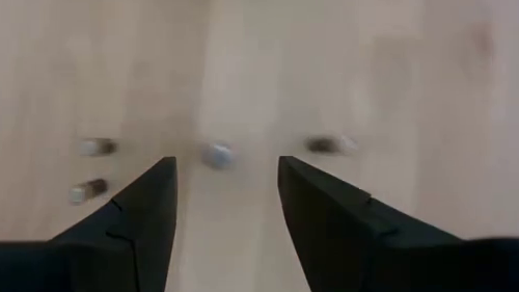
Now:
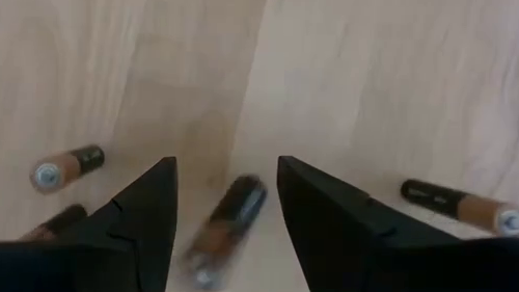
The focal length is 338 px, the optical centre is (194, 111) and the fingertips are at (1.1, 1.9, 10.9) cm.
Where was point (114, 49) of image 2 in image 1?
[115, 71]
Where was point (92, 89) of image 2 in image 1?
[104, 99]
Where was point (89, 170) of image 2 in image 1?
[108, 153]
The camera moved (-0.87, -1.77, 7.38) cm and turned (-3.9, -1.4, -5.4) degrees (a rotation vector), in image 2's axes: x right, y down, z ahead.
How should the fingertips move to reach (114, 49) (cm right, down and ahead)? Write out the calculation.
Match in image 1: (115, 71)
Lens distortion: small
Without the rotation = (115, 71) rotated by (3.9, 1.4, 5.4) degrees = (128, 41)
Parallax in x = 128 − 114 = 14 px
Pixels from centre = 128 − 194 = -66 px
Depth = (focal length × move right − pixels from centre × move ahead) / parallax = (338 × (-0.87) − (-66) × 7.38) / 14 = (-294.06 − (-487.08)) / 14 = 193.02 / 14 = 13.8 cm
Right of the camera = (x − centre x) × depth / focal length = (114 − 194) × 13.8 / 338 = -3.3 cm
Down from the camera = (y − centre y) × depth / focal length = (49 − 111) × 13.8 / 338 = -2.5 cm
From the fingertips = (right, down, depth) − fingertips = (-3.3, -2.5, 13.8) − (1.1, 1.9, 10.9) = (-4.4, -4.4, 2.9) cm
Would closing now pinch that exact spot? no
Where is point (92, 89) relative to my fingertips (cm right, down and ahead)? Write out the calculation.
Match in image 1: (104, 99)
Lens distortion: small
Without the rotation = (104, 99) rotated by (3.9, 1.4, 5.4) degrees = (115, 68)
Parallax in x = 115 − 92 = 23 px
Pixels from centre = 115 − 194 = -79 px
Depth = (focal length × move right − pixels from centre × move ahead) / parallax = (338 × (-0.87) − (-79) × 7.38) / 23 = (-294.06 − (-583.02)) / 23 = 288.96 / 23 = 12.6 cm
Right of the camera = (x − centre x) × depth / focal length = (92 − 194) × 12.6 / 338 = -3.8 cm
Down from the camera = (y − centre y) × depth / focal length = (89 − 111) × 12.6 / 338 = -0.8 cm
From the fingertips = (right, down, depth) − fingertips = (-3.8, -0.8, 12.6) − (1.1, 1.9, 10.9) = (-4.9, -2.7, 1.7) cm
Would closing now pinch that exact spot? no
